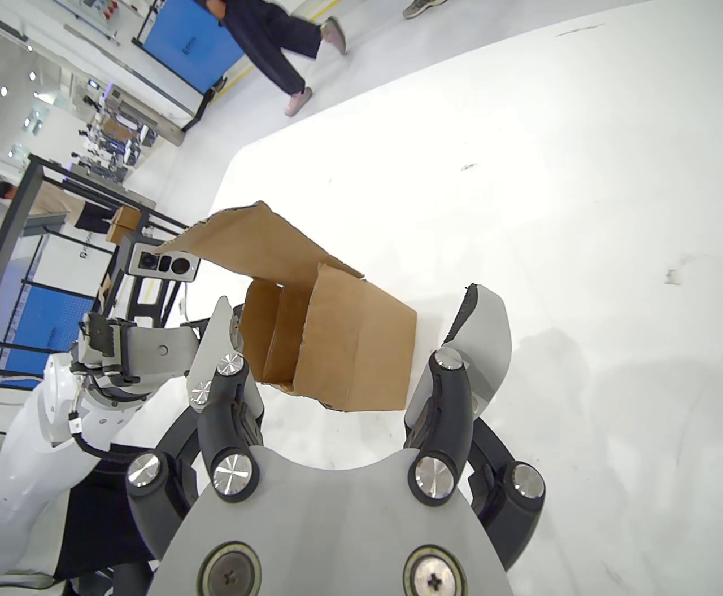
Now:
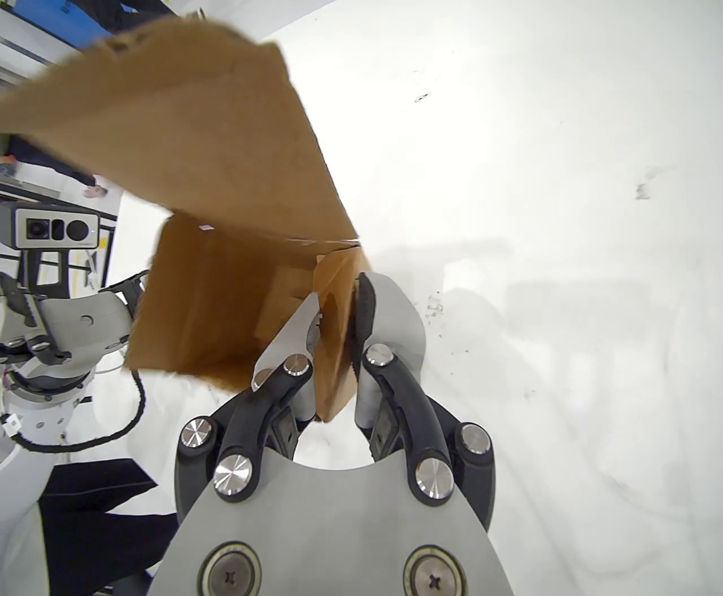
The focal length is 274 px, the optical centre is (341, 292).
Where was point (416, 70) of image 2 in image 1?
[466, 141]
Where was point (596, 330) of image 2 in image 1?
[609, 410]
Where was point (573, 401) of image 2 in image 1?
[576, 479]
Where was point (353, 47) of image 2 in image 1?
[415, 116]
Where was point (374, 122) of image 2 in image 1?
[423, 183]
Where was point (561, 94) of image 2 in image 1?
[599, 174]
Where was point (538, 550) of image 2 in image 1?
out of view
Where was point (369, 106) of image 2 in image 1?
[421, 168]
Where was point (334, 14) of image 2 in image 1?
[403, 87]
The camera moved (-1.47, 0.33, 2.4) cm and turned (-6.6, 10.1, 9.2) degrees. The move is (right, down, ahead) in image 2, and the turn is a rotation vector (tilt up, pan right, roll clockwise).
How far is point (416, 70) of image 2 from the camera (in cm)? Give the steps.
In image 1: (466, 141)
Lens distortion: too large to triangulate
Depth ~ 21.3 cm
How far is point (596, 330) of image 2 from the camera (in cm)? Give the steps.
In image 1: (609, 410)
Lens distortion: too large to triangulate
Depth ~ 14.0 cm
